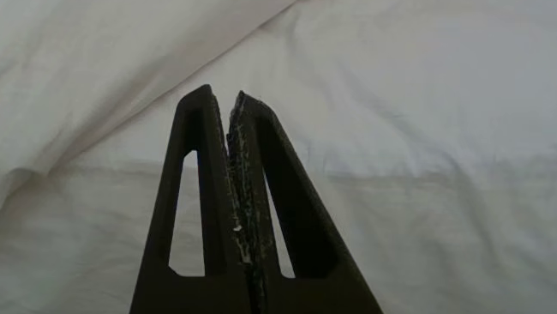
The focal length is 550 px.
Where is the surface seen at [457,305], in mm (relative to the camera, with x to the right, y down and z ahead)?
(122, 104, 419)

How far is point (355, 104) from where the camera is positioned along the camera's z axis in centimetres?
38.1

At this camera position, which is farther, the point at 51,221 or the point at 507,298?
the point at 507,298

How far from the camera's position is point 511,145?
0.379 m

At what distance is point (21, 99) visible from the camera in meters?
0.297

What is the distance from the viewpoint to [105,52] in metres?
0.319

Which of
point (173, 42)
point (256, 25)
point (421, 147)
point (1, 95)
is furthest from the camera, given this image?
point (256, 25)

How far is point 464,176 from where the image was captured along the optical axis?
374mm

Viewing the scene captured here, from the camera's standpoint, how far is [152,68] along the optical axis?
33.6 centimetres

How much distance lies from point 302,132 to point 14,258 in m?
0.218

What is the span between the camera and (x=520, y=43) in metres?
0.439

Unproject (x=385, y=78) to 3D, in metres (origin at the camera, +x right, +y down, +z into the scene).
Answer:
(0.071, -0.055, 0.397)

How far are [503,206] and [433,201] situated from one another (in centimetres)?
4.5

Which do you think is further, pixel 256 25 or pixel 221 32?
pixel 256 25

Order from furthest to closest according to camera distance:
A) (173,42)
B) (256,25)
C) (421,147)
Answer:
(256,25) → (421,147) → (173,42)

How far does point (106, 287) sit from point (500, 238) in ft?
0.889

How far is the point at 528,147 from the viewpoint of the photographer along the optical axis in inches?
14.96

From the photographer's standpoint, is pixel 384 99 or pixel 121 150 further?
pixel 384 99

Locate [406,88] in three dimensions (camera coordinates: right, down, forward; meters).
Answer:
(0.084, -0.047, 0.392)

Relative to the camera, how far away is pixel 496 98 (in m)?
0.396

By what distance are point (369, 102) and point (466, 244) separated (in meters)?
0.113

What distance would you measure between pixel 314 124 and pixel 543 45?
7.65 inches

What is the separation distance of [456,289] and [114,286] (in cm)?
24.0
